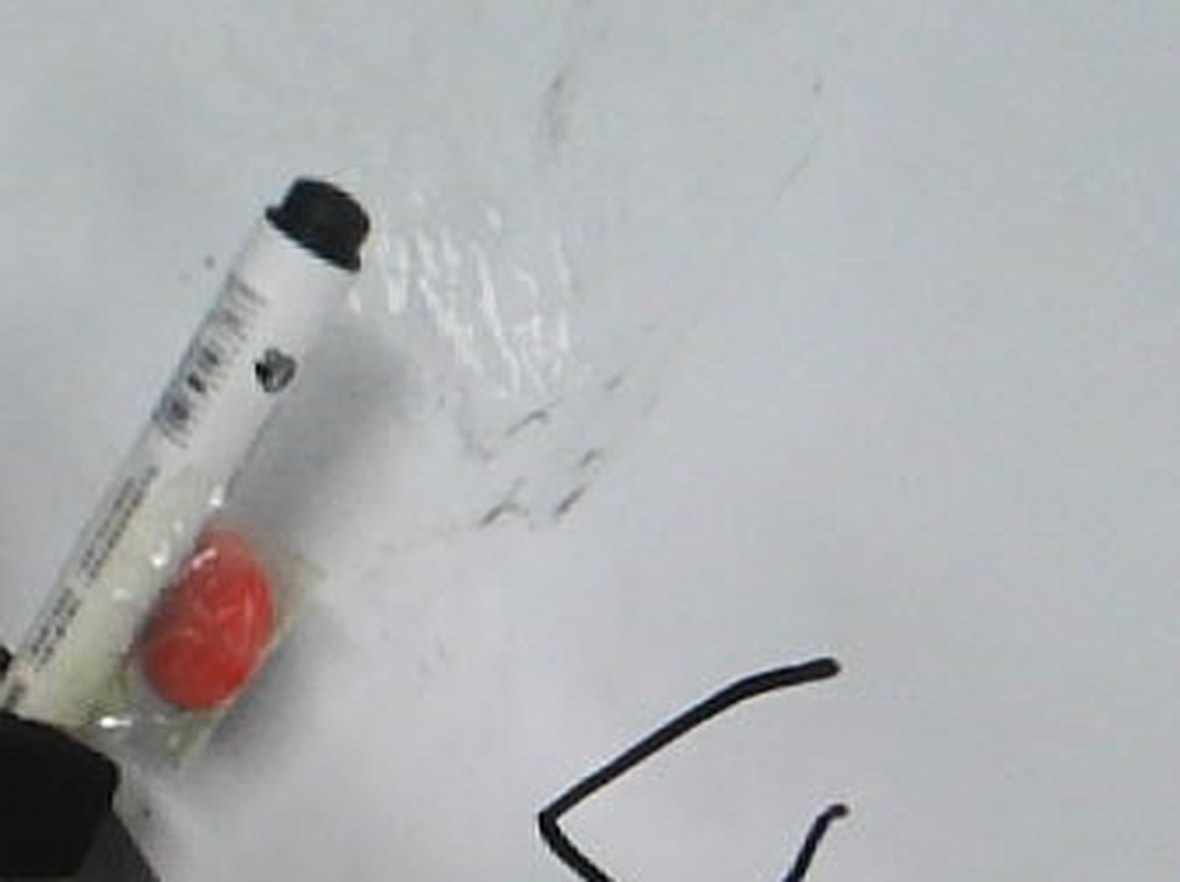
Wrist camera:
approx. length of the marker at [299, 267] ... 0.09 meters
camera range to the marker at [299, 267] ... 0.25 meters
